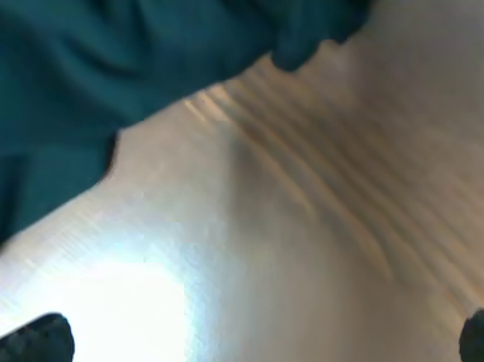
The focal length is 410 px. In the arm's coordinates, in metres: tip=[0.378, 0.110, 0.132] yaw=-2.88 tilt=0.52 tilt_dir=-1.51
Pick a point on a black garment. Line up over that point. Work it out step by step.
Black garment: pixel (43, 48)
Going straight down, the gripper lands at: (238, 259)
Offset right in the picture ≈ -0.099 m
Offset up in the picture ≈ 0.106 m
Picture right, in the arm's axes = (cos(yaw), sin(yaw)) = (cos(-2.88), sin(-2.88)) = (-0.966, -0.259)
Picture up, in the arm's axes = (-sin(yaw), cos(yaw)) = (0.259, -0.966)
Move = offset right × picture right + offset up × picture up = -0.099 × (-0.966, -0.259) + 0.106 × (0.259, -0.966) = (0.123, -0.077) m
Target = tip + move = (0.378, 0.110) + (0.123, -0.077) = (0.501, 0.033) m
Distance to move = √(0.123² + (-0.077)²) = 0.145 m
Lined up already (within 0.02 m)? 0.145 ≥ 0.02, so no
